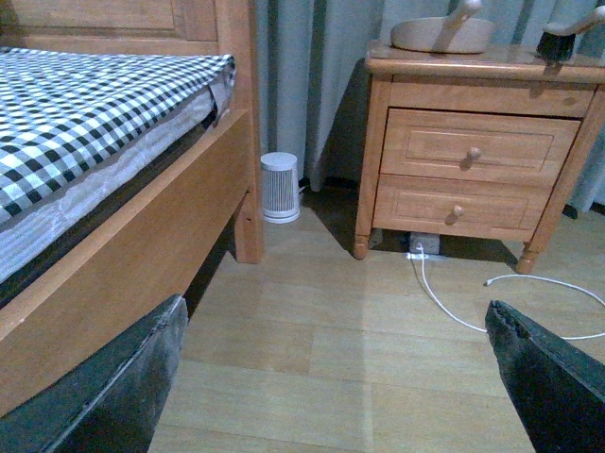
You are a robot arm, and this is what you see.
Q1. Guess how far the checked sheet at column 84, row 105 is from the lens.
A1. 36.8 centimeters

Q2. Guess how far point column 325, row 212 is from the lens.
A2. 120.2 centimeters

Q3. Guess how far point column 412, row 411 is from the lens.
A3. 63.2 centimeters

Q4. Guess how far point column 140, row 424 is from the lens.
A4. 7.8 centimeters

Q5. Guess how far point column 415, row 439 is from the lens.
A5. 59.0 centimeters

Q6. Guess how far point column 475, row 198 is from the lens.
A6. 85.6 centimeters

